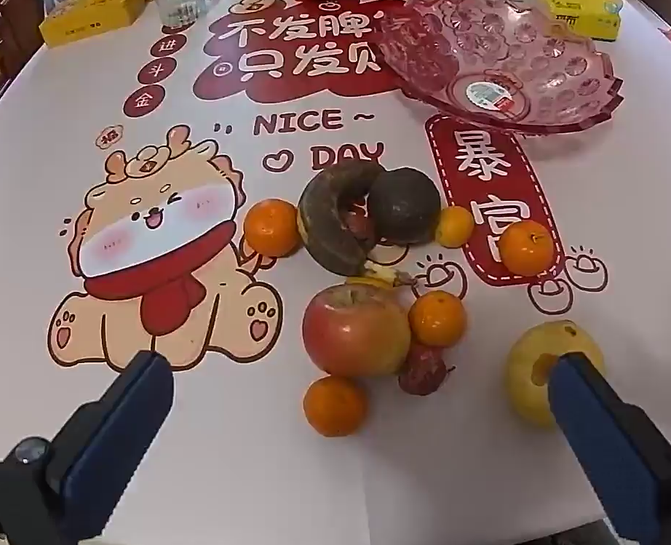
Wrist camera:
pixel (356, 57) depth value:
50.9 cm
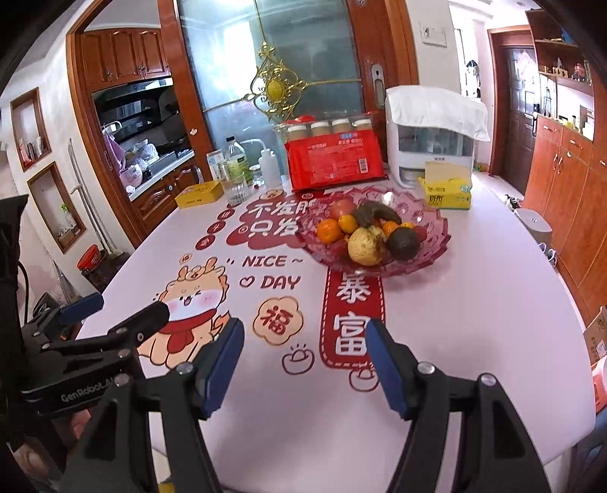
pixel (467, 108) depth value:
39.8 cm
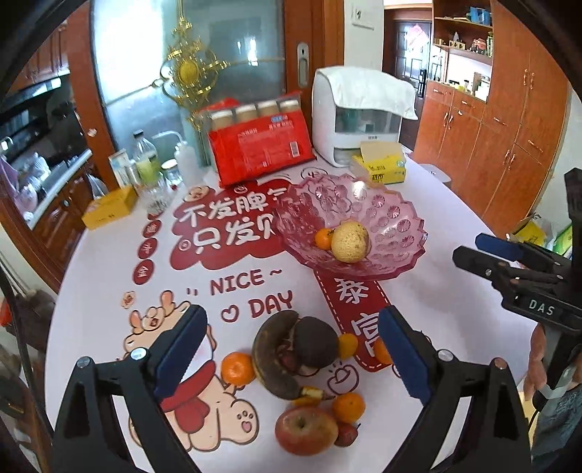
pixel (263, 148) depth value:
54.1 cm
